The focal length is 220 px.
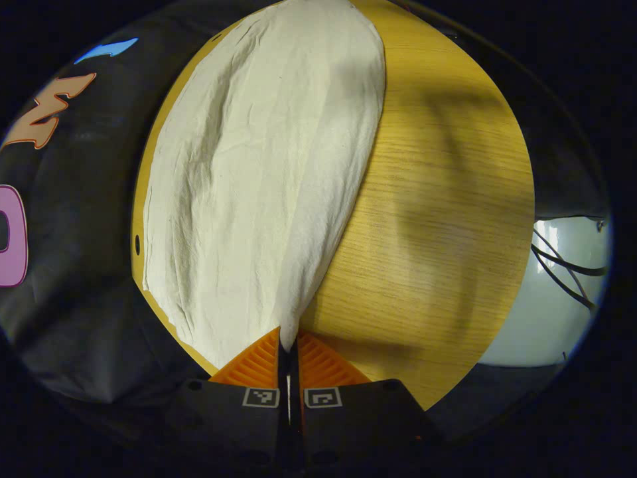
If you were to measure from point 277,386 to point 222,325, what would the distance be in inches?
5.44

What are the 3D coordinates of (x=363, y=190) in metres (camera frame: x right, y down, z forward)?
(0.026, -0.031, 0.114)

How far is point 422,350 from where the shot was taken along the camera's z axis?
98 millimetres

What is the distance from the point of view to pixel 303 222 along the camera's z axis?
0.121 meters

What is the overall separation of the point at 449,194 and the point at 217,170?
191 millimetres

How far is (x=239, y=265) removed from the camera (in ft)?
0.535

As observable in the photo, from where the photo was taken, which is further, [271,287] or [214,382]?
[271,287]

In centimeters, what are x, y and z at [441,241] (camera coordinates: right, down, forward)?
(6.2, 0.1, 9.4)

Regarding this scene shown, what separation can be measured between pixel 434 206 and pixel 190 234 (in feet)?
0.720

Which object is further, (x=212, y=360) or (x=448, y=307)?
(x=212, y=360)

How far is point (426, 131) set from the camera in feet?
0.296

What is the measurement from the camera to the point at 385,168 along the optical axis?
10.6 cm

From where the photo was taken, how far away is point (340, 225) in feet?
0.383

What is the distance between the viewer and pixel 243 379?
0.073 m

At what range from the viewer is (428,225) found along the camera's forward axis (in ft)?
0.319

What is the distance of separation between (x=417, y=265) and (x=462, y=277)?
26 mm

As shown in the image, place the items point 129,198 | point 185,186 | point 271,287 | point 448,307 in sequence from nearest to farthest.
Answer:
1. point 448,307
2. point 271,287
3. point 185,186
4. point 129,198
